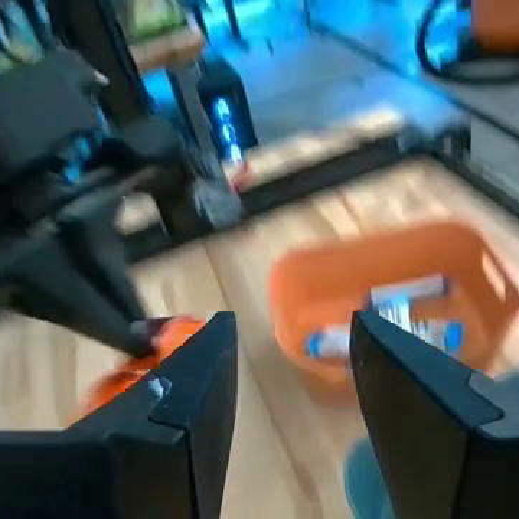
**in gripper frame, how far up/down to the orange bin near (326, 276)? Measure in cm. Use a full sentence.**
For the arm to point straight at the orange bin near (326, 276), its up/down shift in the gripper's own frame is 13.5 cm down.

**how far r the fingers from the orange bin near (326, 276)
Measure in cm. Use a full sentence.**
Distance from the claw tips to the orange bin near (326, 276) is estimated at 38.6 cm.

